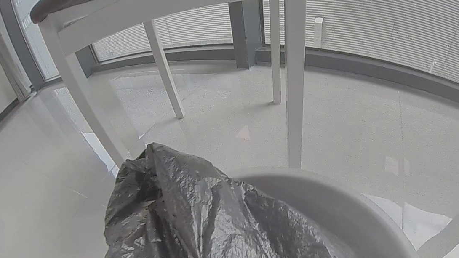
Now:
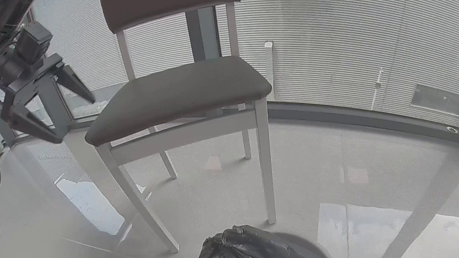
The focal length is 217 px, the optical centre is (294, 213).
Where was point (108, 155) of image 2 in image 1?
[54, 38]
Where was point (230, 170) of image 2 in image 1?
[250, 114]
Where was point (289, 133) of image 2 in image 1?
[333, 85]
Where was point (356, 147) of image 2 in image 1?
[416, 113]
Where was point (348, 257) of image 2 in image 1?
hidden
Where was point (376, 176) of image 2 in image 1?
[442, 150]
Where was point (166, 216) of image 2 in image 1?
hidden
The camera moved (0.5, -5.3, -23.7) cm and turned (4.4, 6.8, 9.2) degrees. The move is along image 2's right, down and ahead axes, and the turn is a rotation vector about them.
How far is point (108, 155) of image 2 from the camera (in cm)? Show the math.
In image 1: (54, 38)
Lens distortion: too large to triangulate
Estimated depth ~ 34.9 cm
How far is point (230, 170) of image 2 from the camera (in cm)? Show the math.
In image 1: (250, 114)
Lens distortion: too large to triangulate
Estimated depth ~ 89.0 cm
